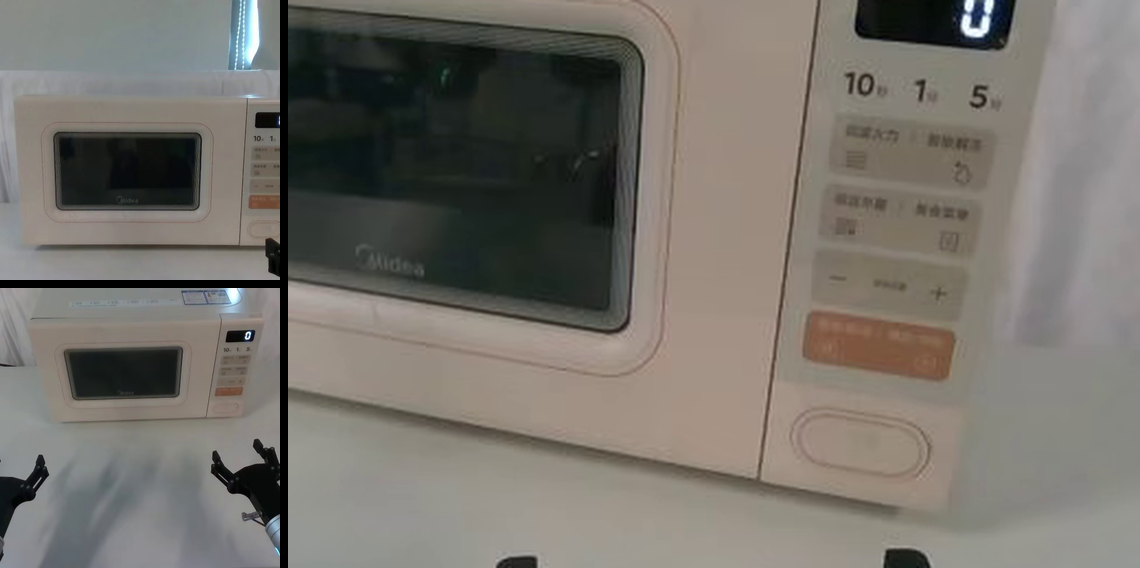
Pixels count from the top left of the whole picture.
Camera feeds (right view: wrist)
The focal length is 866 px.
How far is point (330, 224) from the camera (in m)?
0.398
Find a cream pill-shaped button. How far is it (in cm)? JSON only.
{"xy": [862, 439], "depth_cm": 36.8}
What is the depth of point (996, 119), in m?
0.310
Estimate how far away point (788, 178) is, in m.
0.336
